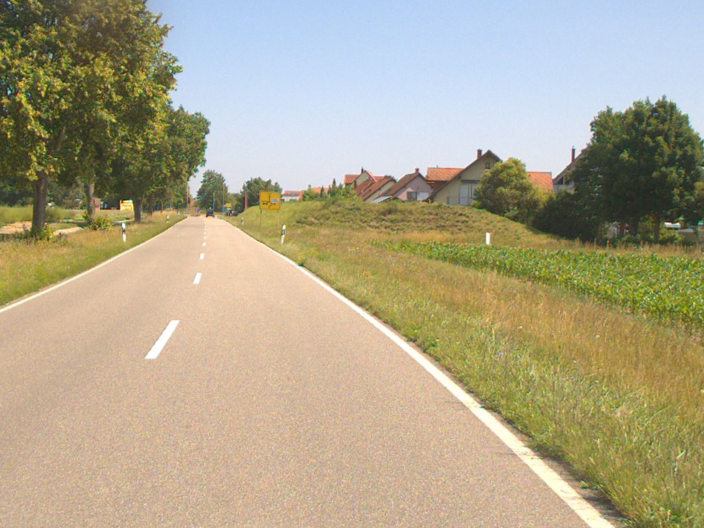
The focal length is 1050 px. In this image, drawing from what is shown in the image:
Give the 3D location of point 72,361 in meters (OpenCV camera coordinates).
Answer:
(-2.95, 0.98, 10.98)

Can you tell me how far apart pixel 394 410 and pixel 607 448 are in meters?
2.27

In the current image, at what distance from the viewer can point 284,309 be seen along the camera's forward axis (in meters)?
16.9

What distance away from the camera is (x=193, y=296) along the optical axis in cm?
1952

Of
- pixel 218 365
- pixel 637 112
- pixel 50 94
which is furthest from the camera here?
pixel 637 112

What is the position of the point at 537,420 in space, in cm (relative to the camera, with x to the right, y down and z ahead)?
(130, 104, 755)

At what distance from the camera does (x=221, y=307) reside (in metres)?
17.3

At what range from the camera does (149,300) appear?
18.8 m

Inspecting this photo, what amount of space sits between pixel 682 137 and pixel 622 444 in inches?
3021

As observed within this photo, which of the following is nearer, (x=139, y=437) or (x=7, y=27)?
(x=139, y=437)

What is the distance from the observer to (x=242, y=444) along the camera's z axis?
702 cm

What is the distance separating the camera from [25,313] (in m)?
16.3

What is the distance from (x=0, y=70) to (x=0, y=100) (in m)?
1.07

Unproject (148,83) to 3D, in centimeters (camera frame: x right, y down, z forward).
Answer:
(-746, -632, 3801)

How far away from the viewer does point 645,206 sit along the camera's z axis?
80170 millimetres

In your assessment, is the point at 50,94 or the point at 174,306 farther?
the point at 50,94

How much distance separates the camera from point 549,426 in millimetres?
7188

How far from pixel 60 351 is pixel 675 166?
71.6 metres

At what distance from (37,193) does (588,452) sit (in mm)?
34386

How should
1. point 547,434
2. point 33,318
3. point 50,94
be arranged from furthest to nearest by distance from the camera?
1. point 50,94
2. point 33,318
3. point 547,434

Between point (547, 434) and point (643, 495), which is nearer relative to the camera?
point (643, 495)

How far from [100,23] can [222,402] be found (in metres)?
29.7

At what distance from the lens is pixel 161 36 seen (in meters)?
37.7
